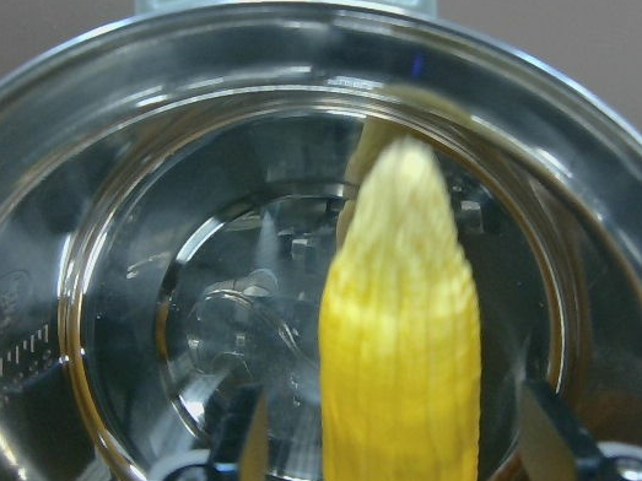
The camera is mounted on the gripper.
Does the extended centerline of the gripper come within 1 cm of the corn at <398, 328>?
No

